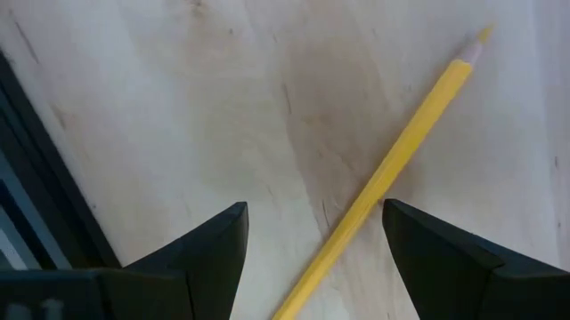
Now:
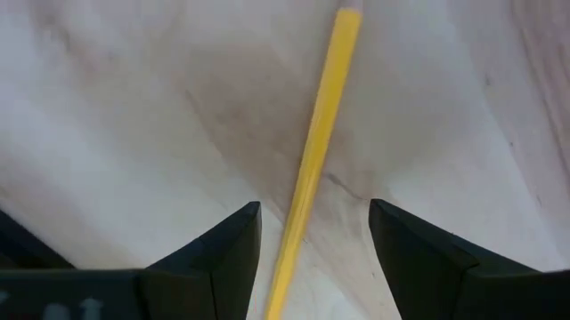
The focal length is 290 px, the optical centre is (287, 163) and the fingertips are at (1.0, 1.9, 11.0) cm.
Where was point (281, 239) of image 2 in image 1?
[316, 254]
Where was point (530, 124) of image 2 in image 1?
out of view
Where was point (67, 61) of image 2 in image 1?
[185, 25]
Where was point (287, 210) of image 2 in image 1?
[333, 225]
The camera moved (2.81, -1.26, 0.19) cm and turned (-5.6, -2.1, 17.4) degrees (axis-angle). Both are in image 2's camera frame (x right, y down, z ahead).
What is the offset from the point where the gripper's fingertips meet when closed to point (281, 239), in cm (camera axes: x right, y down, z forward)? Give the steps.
Same point in image 1: (316, 254)
Lens distortion: small
Without the rotation = (316, 254) rotated by (5.6, 2.1, -17.4) degrees = (347, 210)
Parallax in x = 347 - 281 = 66 px
Pixels from centre = 347 - 287 = 60 px
Depth = (focal length · move right - pixels from centre · move ahead) / parallax = (290 · 2.81 - 60 · 0.19) / 66 = (814.9 - 11.4) / 66 = 803.5 / 66 = 12.2 cm
Right of the camera = (x - centre x) · depth / focal length = (281 - 287) · 12.2 / 290 = -0.3 cm
Down from the camera = (y - centre y) · depth / focal length = (239 - 163) · 12.2 / 290 = 3.2 cm
From the fingertips = (right, down, depth) - fingertips = (-0.3, 3.2, 12.2) - (1.0, 1.9, 11.0) = (-1.3, 1.3, 1.2) cm
Between the fingers? maybe
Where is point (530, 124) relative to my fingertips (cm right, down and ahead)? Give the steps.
Same point in image 1: out of view, so can't triangulate
Depth by eye ≈ 9.9 cm
Right of the camera = (x - centre x) · depth / focal length = (530 - 287) · 9.9 / 290 = 8.3 cm
Down from the camera = (y - centre y) · depth / focal length = (124 - 163) · 9.9 / 290 = -1.3 cm
From the fingertips = (right, down, depth) - fingertips = (8.3, -1.3, 9.9) - (1.0, 1.9, 11.0) = (7.3, -3.2, -1.1) cm
Between the fingers? no
